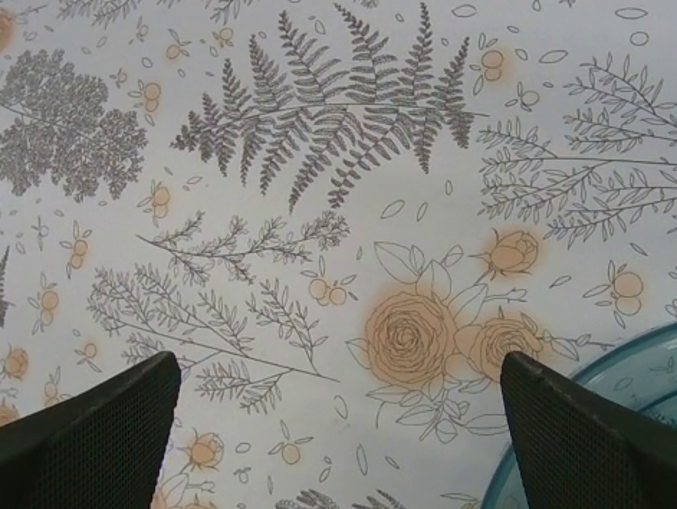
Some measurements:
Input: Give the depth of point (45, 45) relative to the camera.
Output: About 35.3 cm
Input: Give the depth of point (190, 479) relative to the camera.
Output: About 27.3 cm
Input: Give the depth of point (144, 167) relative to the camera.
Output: About 31.0 cm
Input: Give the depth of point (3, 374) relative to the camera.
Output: About 33.1 cm
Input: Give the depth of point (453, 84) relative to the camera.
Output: About 25.0 cm
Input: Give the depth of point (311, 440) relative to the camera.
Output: About 25.2 cm
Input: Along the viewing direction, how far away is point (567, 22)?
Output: About 23.5 cm
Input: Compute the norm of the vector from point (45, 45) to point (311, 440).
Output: About 28.8 cm
